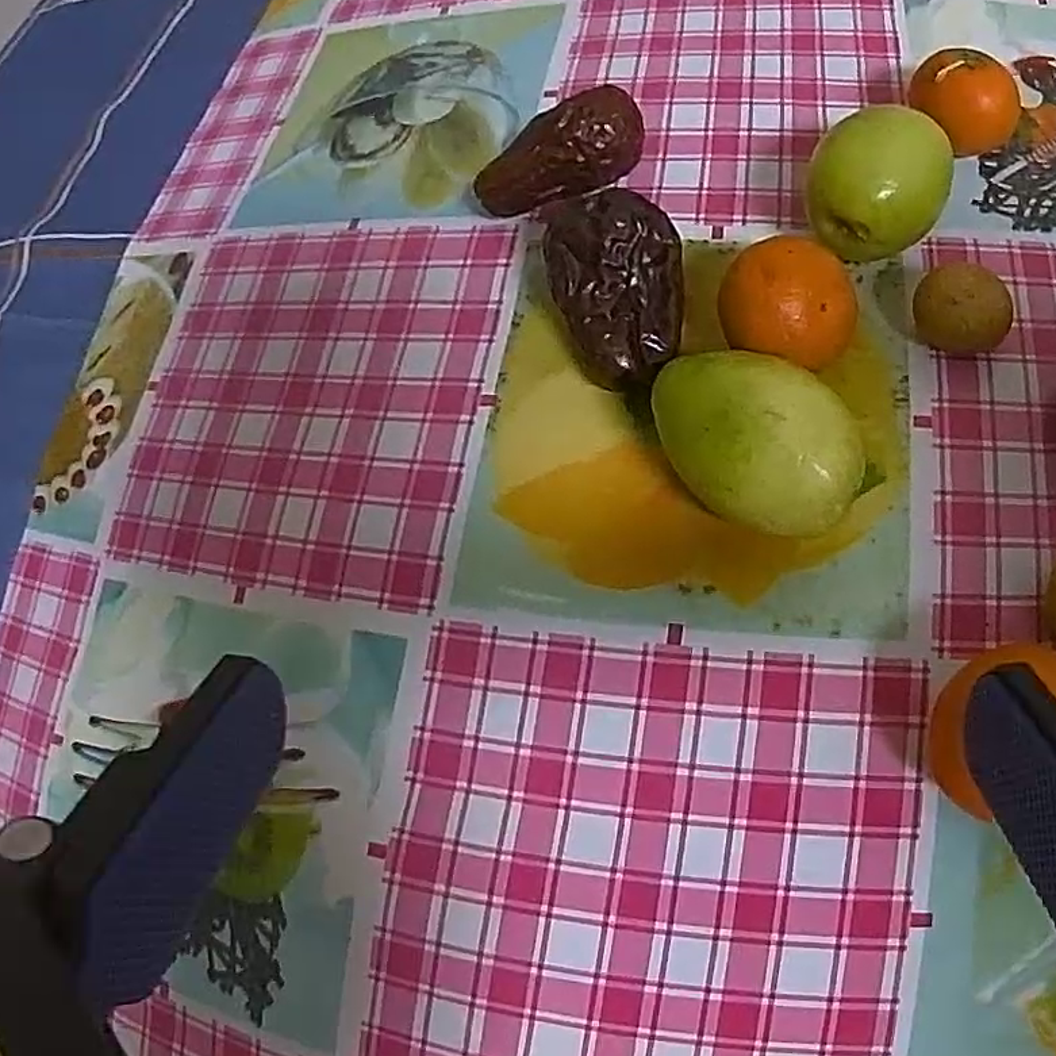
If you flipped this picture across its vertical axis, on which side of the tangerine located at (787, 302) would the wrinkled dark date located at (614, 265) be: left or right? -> right
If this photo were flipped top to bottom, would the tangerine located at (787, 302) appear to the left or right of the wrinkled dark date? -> right
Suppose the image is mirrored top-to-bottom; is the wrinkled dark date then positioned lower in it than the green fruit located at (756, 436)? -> yes
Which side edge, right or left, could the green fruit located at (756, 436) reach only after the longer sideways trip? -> left
